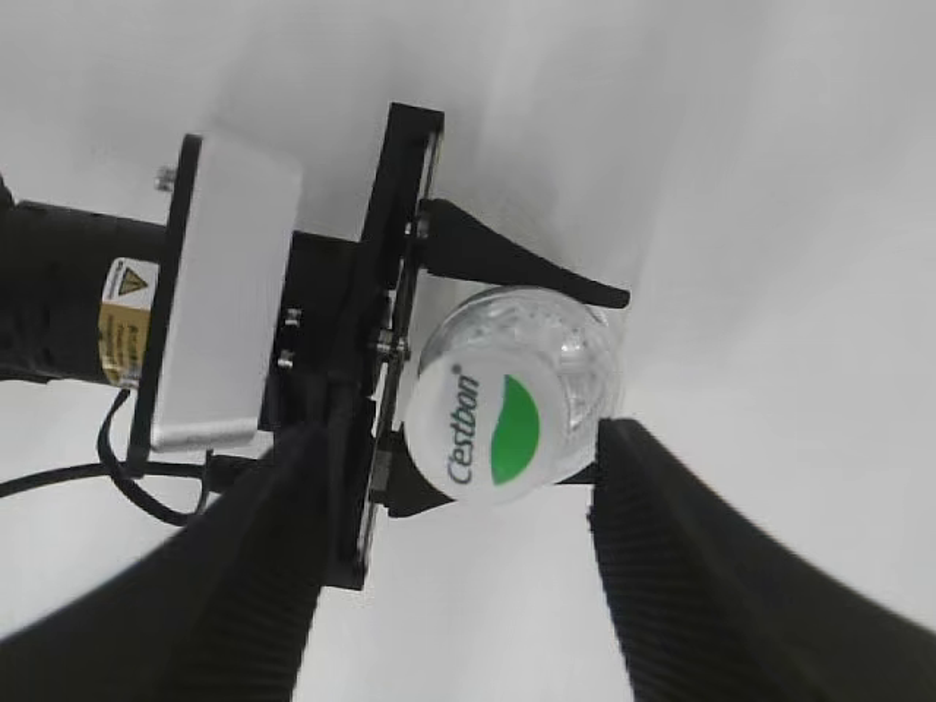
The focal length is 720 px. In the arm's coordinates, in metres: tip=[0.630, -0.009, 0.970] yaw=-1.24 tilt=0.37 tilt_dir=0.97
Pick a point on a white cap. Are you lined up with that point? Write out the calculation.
White cap: at (489, 410)
Spot straight below the gripper: (476, 455)
Offset right in the image ≈ 0.002 m
Offset up in the image ≈ 0.008 m
Image right, in the arm's axes = (cos(yaw), sin(yaw)) = (cos(-1.24), sin(-1.24)) = (0.325, -0.946)
Image up, in the arm's axes = (-sin(yaw), cos(yaw)) = (0.946, 0.325)
Move = offset right × image right + offset up × image up = 0.002 × (0.325, -0.946) + 0.008 × (0.946, 0.325) = (0.008, 0.001) m
Target = tip + move = (0.630, -0.009) + (0.008, 0.001) = (0.638, -0.008) m
Distance to move = √(0.008² + 0.001²) = 0.008 m
Lined up (within 0.02 m)? 0.008 < 0.02, so yes
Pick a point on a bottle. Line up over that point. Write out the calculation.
Bottle: at (515, 388)
Spot straight below the gripper: (476, 455)
Offset right in the image ≈ 0.006 m
Offset up in the image ≈ 0.013 m
Image right, in the arm's axes = (cos(yaw), sin(yaw)) = (cos(-1.24), sin(-1.24)) = (0.325, -0.946)
Image up, in the arm's axes = (-sin(yaw), cos(yaw)) = (0.946, 0.325)
Move = offset right × image right + offset up × image up = 0.006 × (0.325, -0.946) + 0.013 × (0.946, 0.325) = (0.014, -0.001) m
Target = tip + move = (0.630, -0.009) + (0.014, -0.001) = (0.644, -0.010) m
Distance to move = √(0.014² + (-0.001)²) = 0.014 m
Already lined up (within 0.02 m)? 0.014 < 0.02, so yes
